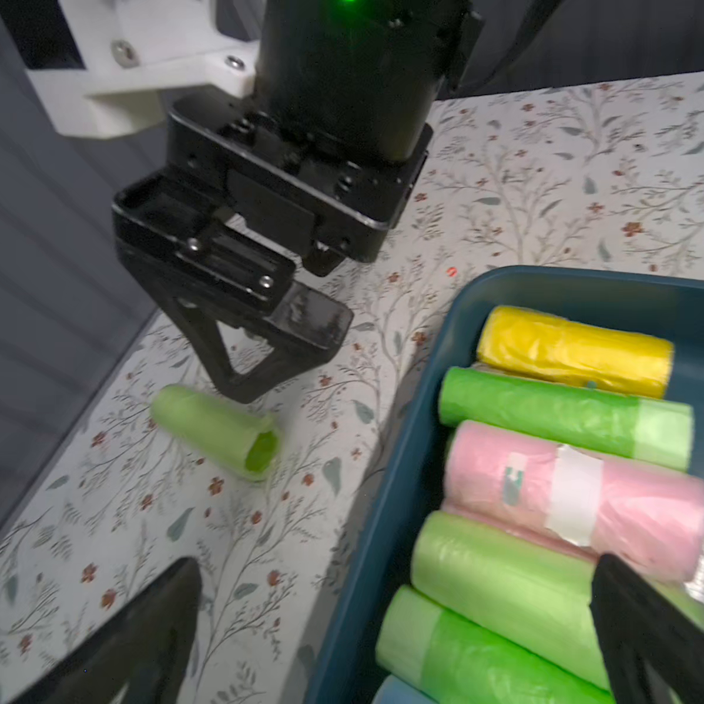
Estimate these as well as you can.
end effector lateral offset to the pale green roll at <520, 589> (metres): right 0.064
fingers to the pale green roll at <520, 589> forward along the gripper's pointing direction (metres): 0.064
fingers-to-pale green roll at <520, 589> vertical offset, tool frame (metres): down 0.102
